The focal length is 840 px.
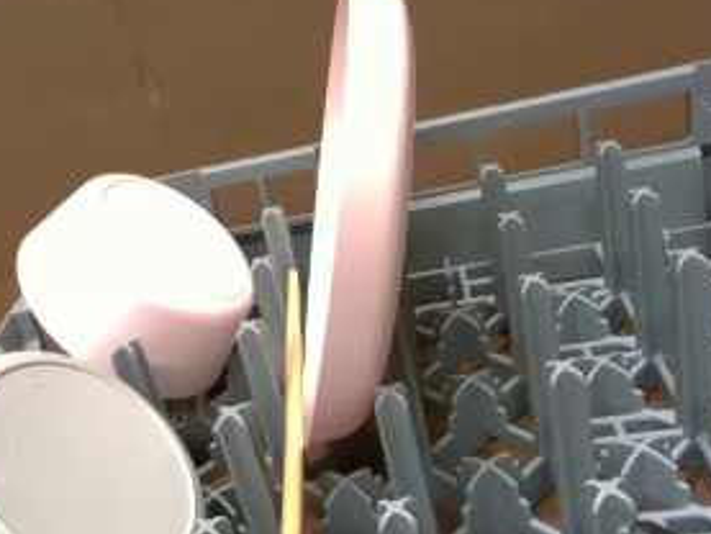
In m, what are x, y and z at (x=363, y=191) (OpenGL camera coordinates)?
(0.001, 0.022, -0.242)

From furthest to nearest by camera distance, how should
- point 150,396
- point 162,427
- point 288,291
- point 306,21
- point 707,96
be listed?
point 306,21, point 707,96, point 288,291, point 150,396, point 162,427

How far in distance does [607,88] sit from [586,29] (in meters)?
0.158

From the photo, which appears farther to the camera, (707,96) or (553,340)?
(707,96)

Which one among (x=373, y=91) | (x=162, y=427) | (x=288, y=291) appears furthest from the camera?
(x=288, y=291)

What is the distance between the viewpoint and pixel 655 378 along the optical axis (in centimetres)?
38.3

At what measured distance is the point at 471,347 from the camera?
1.352 ft

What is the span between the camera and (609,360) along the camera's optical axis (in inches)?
14.13

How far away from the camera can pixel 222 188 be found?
1.531 ft

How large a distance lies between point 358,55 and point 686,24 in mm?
385

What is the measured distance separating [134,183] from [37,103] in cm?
24.1

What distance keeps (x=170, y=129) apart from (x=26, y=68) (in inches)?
4.49

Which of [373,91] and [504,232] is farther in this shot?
[504,232]

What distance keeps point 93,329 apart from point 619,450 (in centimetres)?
21.3

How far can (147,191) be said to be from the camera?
401mm

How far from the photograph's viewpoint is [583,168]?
45.8cm

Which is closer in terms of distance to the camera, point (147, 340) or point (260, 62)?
point (147, 340)

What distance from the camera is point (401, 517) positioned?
0.720 feet

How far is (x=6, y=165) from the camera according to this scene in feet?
2.005

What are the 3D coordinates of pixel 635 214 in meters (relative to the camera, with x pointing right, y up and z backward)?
(0.111, 0.022, -0.366)

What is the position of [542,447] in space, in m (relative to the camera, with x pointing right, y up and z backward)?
(0.071, -0.071, -0.345)

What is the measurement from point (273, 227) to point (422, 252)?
0.102 metres

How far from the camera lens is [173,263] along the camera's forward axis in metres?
0.377
